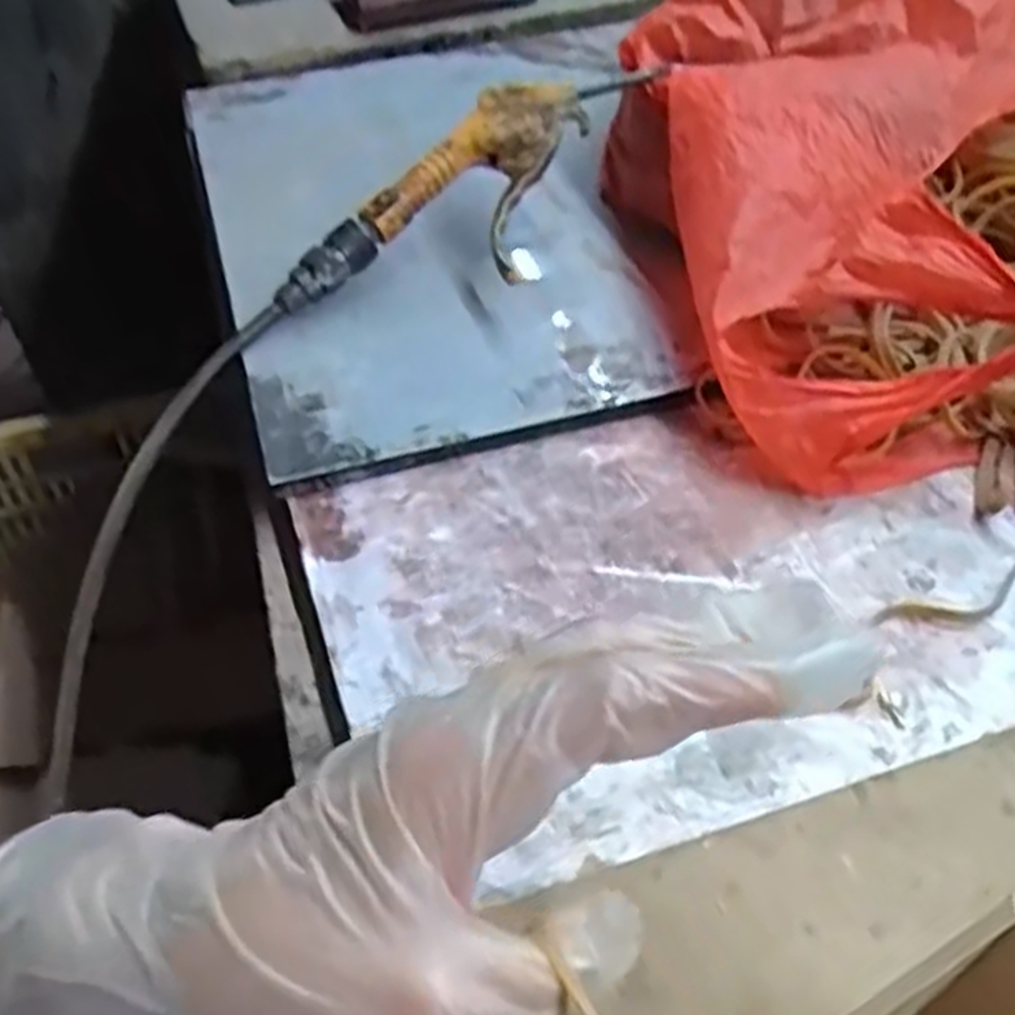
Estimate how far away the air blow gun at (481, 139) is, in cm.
55.7
